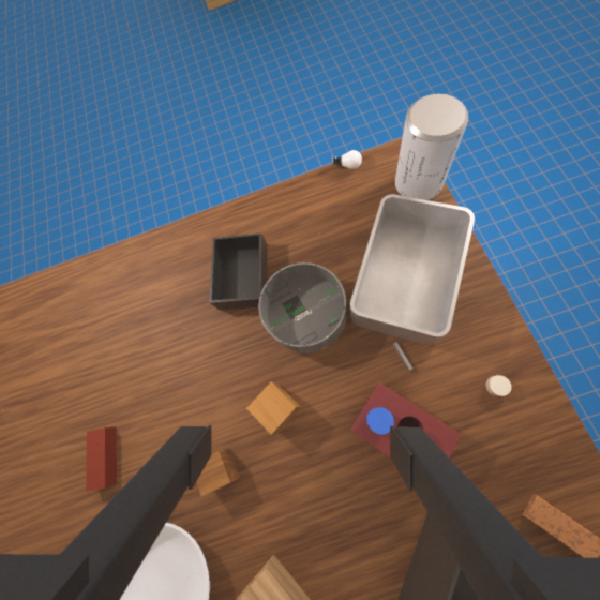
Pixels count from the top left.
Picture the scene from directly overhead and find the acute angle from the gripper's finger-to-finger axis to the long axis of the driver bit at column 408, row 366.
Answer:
64 degrees.
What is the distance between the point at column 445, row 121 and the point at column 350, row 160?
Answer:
5.9 inches.
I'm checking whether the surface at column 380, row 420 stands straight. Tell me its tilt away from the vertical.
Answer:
90 degrees.
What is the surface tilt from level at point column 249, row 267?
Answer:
0 degrees.
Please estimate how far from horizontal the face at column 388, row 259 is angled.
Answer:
0 degrees.
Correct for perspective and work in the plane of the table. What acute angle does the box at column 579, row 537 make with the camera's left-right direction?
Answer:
36 degrees.
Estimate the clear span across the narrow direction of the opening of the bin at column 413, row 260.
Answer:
4.1 inches.
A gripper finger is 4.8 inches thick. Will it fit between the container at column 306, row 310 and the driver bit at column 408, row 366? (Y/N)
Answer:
N.
